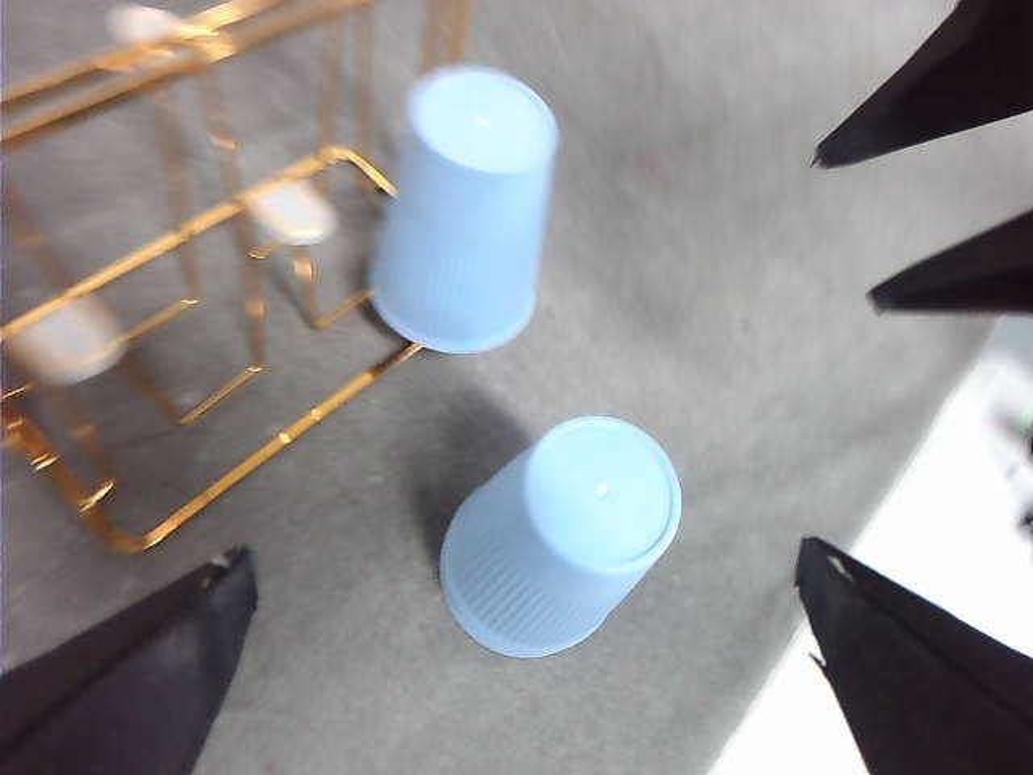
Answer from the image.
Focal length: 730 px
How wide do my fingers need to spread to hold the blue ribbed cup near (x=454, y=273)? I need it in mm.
64 mm

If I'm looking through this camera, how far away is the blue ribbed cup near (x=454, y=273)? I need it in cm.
31.9 cm

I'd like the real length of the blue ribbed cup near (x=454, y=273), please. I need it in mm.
128 mm

